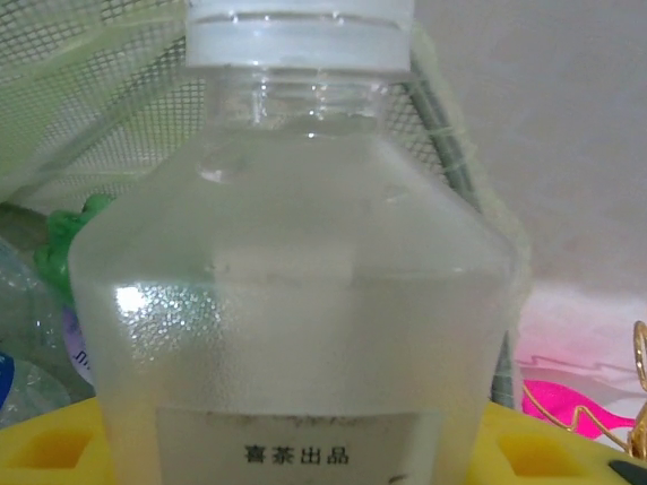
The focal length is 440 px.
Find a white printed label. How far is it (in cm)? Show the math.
Location: (248, 479)
Opposite edges: (163, 475), (430, 475)
Apparent span = 430 − 163 = 267 px
Actual span ≈ 3.4 cm
Distance = focal length × actual span / apparent span = 440 × 3.4 / 267 = 5.6 cm
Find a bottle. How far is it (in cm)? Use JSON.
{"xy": [291, 299], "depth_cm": 5.2}
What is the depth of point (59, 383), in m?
0.209
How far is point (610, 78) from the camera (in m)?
0.288
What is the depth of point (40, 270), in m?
0.236
